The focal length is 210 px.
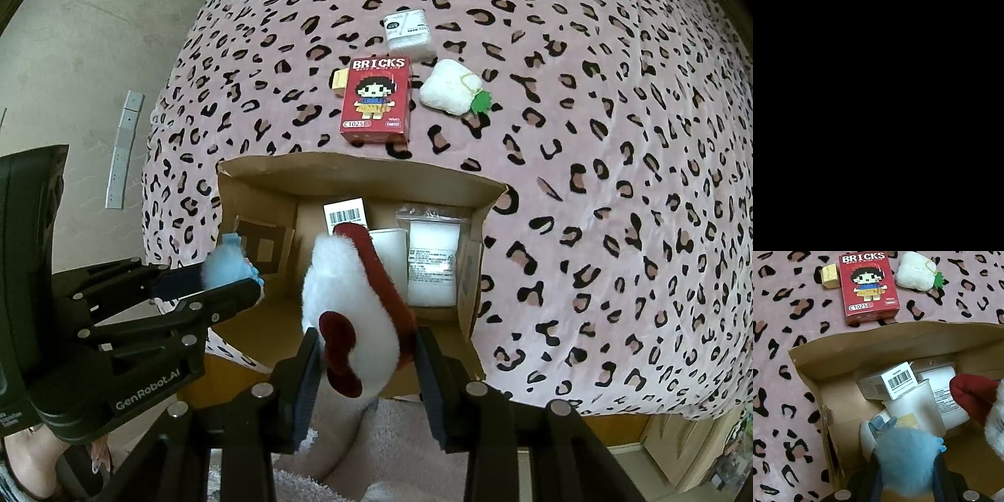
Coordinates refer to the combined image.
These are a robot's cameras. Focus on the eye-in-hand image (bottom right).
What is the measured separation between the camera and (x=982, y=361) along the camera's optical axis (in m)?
0.254

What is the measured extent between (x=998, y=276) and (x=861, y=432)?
428 mm

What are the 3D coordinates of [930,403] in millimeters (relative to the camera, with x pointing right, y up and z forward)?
(65, -34, 258)

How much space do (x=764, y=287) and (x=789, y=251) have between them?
8.3cm

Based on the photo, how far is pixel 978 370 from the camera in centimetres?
26.4

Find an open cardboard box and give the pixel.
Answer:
(910, 343)

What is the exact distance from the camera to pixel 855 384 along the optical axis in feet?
1.010

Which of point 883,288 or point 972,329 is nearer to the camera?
point 972,329

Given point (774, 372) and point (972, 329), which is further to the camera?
point (774, 372)

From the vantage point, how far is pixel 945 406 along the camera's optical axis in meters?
0.296

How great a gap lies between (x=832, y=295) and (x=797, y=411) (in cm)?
19.1

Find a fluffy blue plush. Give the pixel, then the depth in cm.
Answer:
(907,460), 10.0 cm

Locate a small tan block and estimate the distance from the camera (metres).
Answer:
(830,276), 0.305 metres

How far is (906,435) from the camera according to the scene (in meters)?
0.110

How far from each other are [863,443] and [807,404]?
103mm

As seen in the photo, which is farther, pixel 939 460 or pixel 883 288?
pixel 883 288

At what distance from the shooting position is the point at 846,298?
0.291 metres

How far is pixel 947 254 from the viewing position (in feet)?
1.187

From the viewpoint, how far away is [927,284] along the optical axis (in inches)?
12.86

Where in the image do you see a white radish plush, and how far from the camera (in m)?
[915, 272], 0.319 m

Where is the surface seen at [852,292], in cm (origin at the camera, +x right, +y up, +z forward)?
(-4.1, 12.4, 29.2)
